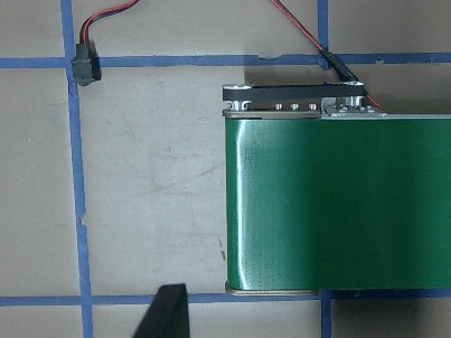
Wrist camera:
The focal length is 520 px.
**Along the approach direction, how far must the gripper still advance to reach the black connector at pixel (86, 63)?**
12.6 in.

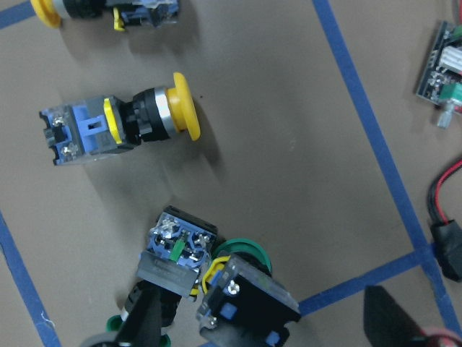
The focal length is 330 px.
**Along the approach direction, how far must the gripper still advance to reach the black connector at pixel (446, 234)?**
2.1 in.

